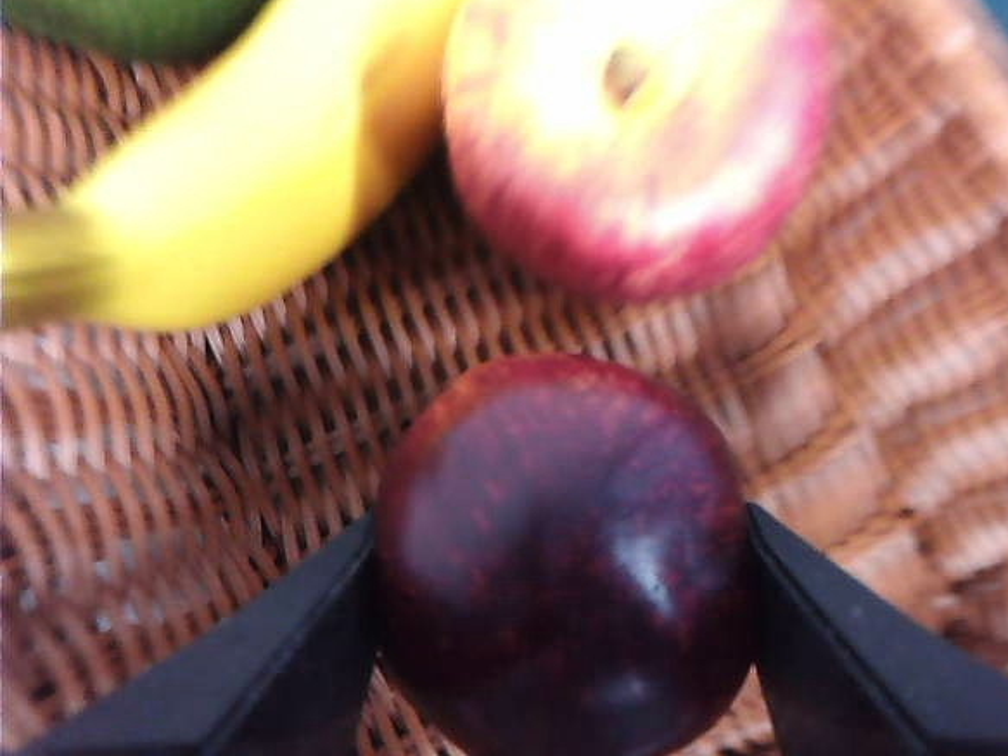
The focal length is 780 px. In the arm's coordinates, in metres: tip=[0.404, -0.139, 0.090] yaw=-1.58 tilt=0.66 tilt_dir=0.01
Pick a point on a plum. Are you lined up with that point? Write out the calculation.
Plum: pixel (562, 557)
Where the gripper would land, going straight down: (572, 530)
Offset right in the image ≈ -0.001 m
Offset up in the image ≈ -0.005 m
Image right, in the arm's axes = (cos(yaw), sin(yaw)) = (cos(-1.58), sin(-1.58)) = (-0.009, -1.000)
Image up, in the arm's axes = (-sin(yaw), cos(yaw)) = (1.000, -0.009)
Move = offset right × image right + offset up × image up = -0.001 × (-0.009, -1.000) + (-0.005) × (1.000, -0.009) = (-0.005, 0.001) m
Goal = tip + move = (0.404, -0.139) + (-0.005, 0.001) = (0.399, -0.138) m
Distance to move = √((-0.005)² + 0.001²) = 0.005 m
Lined up (within 0.02 m)? 0.005 < 0.02, so yes
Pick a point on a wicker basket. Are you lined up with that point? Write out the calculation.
Wicker basket: pixel (899, 358)
Where the gripper would land, going straight down: (572, 530)
Offset right in the image ≈ 0.068 m
Offset up in the image ≈ 0.036 m
Image right, in the arm's axes = (cos(yaw), sin(yaw)) = (cos(-1.58), sin(-1.58)) = (-0.009, -1.000)
Image up, in the arm's axes = (-sin(yaw), cos(yaw)) = (1.000, -0.009)
Move = offset right × image right + offset up × image up = 0.068 × (-0.009, -1.000) + 0.036 × (1.000, -0.009) = (0.035, -0.068) m
Goal = tip + move = (0.404, -0.139) + (0.035, -0.068) = (0.439, -0.207) m
Distance to move = √(0.035² + (-0.068)²) = 0.076 m
Lined up (within 0.02 m)? 0.076 ≥ 0.02, so no
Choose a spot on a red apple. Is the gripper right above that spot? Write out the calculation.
Red apple: pixel (631, 99)
Where the gripper would land, going straight down: (572, 530)
Offset right in the image ≈ 0.010 m
Offset up in the image ≈ 0.066 m
Image right, in the arm's axes = (cos(yaw), sin(yaw)) = (cos(-1.58), sin(-1.58)) = (-0.009, -1.000)
Image up, in the arm's axes = (-sin(yaw), cos(yaw)) = (1.000, -0.009)
Move = offset right × image right + offset up × image up = 0.010 × (-0.009, -1.000) + 0.066 × (1.000, -0.009) = (0.066, -0.011) m
Goal = tip + move = (0.404, -0.139) + (0.066, -0.011) = (0.470, -0.150) m
Distance to move = √(0.066² + (-0.011)²) = 0.067 m
Lined up (within 0.02 m)? 0.067 ≥ 0.02, so no
